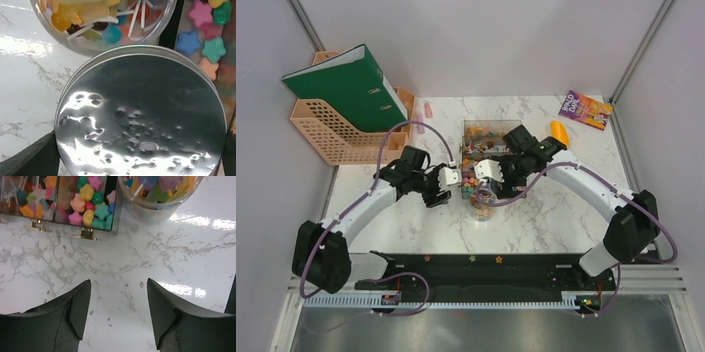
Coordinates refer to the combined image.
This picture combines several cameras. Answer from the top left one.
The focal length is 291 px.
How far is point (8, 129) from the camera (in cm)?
27.6
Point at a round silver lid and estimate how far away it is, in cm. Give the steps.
Pixel: (139, 109)
Endpoints: (54, 125), (226, 125)
Apparent size = 226 − 54 = 172 px
Real size ≈ 7.9 cm
Depth = focal length × real size / apparent size = 291 × 7.9 / 172 = 13.4 cm
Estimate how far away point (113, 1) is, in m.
0.178
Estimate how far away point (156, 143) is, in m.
0.136
